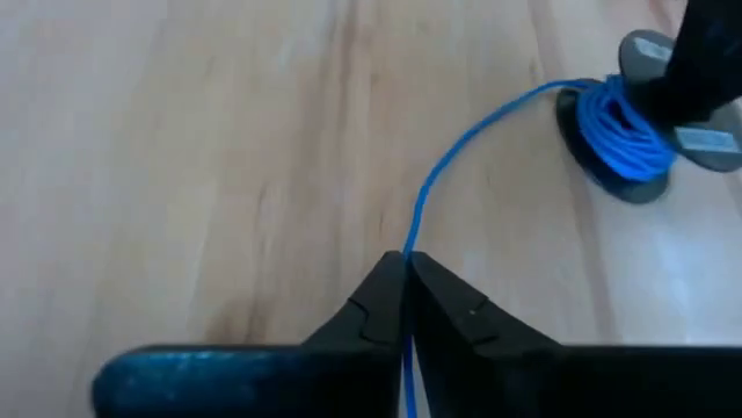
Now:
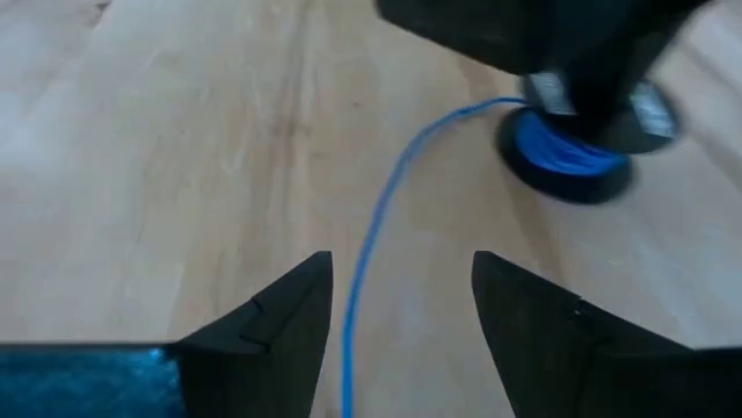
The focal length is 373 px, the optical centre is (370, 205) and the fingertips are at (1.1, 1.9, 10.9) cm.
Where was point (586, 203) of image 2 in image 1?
[629, 203]
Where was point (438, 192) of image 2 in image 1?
[503, 163]
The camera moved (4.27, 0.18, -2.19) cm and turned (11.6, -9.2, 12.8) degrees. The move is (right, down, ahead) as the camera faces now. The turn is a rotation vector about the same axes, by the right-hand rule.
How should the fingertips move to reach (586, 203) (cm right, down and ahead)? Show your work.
Same point in image 1: (629, 203)
Lens distortion: small
Without the rotation = (629, 203) rotated by (-11.6, 9.2, -12.8) degrees = (731, 210)
Shift in x = 731 - 586 = 145 px
Pixels from centre = 731 - 370 = 361 px
Depth = (focal length * move right - pixels from centre * move ahead) / shift = (373 * 4.27 - 361 * (-2.19)) / 145 = (1592.71 - (-790.59)) / 145 = 2383.3 / 145 = 16.4 cm
Right of the camera = (x - centre x) * depth / focal length = (586 - 370) * 16.4 / 373 = 9.5 cm
Down from the camera = (y - centre y) * depth / focal length = (203 - 205) * 16.4 / 373 = -0.1 cm
Offset = (right, down, depth) - fingertips = (9.5, -0.1, 16.4) - (1.1, 1.9, 10.9) = (8.4, -2.0, 5.5) cm
Would closing now pinch that exact spot? no
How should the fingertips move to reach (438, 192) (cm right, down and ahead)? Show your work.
Same point in image 1: (503, 163)
Lens distortion: small
Without the rotation = (503, 163) rotated by (-11.6, 9.2, -12.8) degrees = (568, 201)
Shift in x = 568 - 438 = 130 px
Pixels from centre = 568 - 370 = 198 px
Depth = (focal length * move right - pixels from centre * move ahead) / shift = (373 * 4.27 - 198 * (-2.19)) / 130 = (1592.71 - (-433.62)) / 130 = 2026.33 / 130 = 15.6 cm
Right of the camera = (x - centre x) * depth / focal length = (438 - 370) * 15.6 / 373 = 2.8 cm
Down from the camera = (y - centre y) * depth / focal length = (192 - 205) * 15.6 / 373 = -0.5 cm
Offset = (right, down, depth) - fingertips = (2.8, -0.5, 15.6) - (1.1, 1.9, 10.9) = (1.7, -2.4, 4.7) cm
Would closing now pinch that exact spot? no
